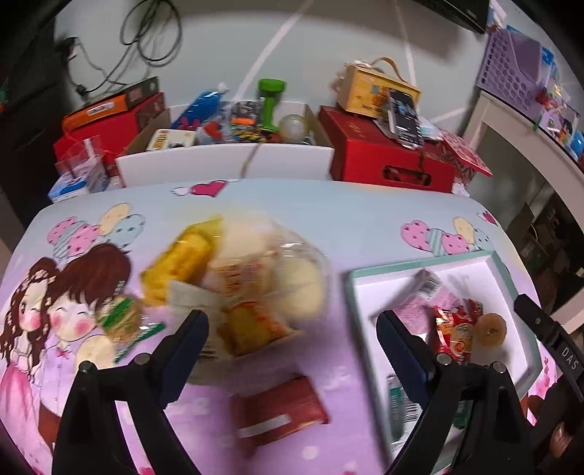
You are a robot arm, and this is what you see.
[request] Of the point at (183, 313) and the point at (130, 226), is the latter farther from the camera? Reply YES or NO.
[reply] YES
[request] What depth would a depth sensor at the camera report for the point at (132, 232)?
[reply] 247 mm
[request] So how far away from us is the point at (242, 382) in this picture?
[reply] 168 mm
